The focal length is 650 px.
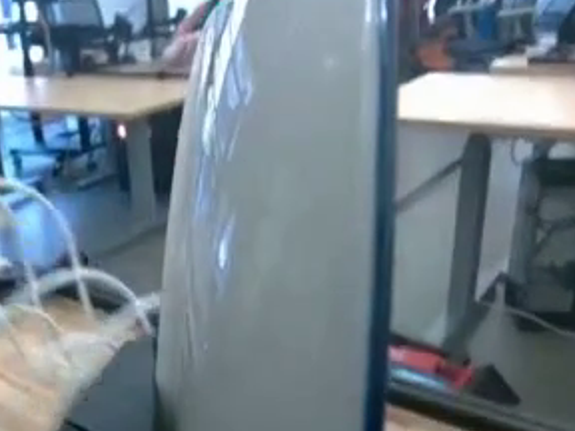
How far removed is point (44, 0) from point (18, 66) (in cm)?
63.7

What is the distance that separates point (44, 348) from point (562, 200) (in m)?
1.990

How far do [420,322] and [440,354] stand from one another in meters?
0.953

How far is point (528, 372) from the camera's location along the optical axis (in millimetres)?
2136

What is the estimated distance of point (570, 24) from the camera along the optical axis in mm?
2690

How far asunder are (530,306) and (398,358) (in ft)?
3.642

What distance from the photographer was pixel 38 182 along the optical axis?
4.056 metres

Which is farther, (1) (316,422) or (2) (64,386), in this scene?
(2) (64,386)

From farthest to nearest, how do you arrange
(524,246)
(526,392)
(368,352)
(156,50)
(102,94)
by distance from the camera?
(156,50) → (102,94) → (524,246) → (526,392) → (368,352)

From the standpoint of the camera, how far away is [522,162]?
2.339m

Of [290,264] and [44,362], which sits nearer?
[290,264]

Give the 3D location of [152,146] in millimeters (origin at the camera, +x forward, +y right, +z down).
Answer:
(3351, -706, -361)

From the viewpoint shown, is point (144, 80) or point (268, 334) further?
point (144, 80)

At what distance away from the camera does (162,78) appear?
3548 mm

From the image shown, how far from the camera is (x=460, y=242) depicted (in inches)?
90.06

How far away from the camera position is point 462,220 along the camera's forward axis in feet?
7.417

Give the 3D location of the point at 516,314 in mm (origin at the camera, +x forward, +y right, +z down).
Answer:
(2424, 766, 347)

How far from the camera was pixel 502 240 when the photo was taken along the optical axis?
8.146ft

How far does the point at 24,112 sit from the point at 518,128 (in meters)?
2.236

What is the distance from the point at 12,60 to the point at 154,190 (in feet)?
6.454

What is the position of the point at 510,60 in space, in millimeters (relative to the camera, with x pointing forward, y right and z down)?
(2638, 789, -560)

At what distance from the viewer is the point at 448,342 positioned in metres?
2.281

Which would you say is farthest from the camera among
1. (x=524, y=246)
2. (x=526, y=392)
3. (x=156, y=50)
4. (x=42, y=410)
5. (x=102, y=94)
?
(x=156, y=50)
